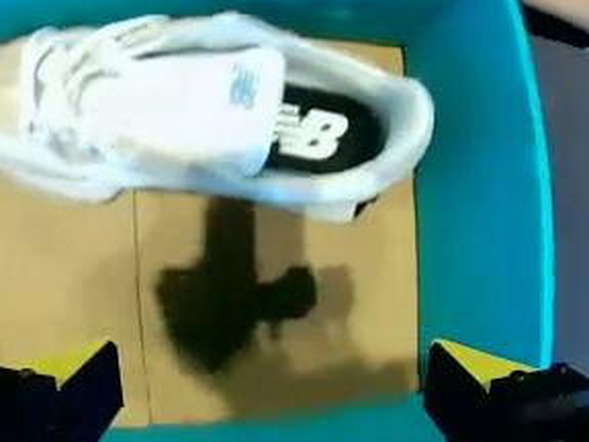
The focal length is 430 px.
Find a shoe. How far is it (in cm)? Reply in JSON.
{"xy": [219, 105], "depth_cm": 19.5}
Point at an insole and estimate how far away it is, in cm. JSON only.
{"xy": [324, 136], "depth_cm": 26.7}
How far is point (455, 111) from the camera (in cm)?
27.0
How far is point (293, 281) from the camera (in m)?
0.300
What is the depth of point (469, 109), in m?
0.254
